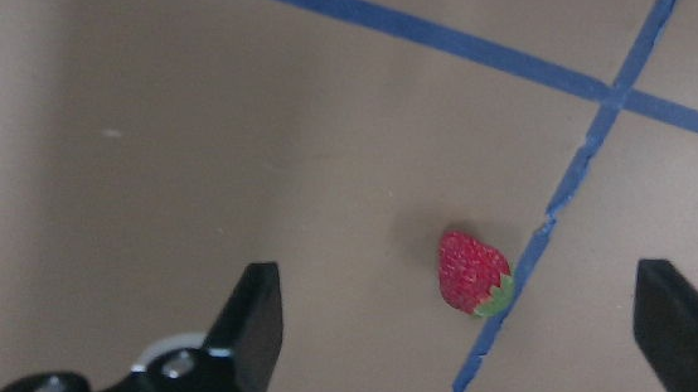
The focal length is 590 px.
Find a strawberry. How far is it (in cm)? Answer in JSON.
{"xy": [476, 284], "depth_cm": 24.7}
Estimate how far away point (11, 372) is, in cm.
25.1
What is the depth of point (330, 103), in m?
0.231
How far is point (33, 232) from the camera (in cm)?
22.9
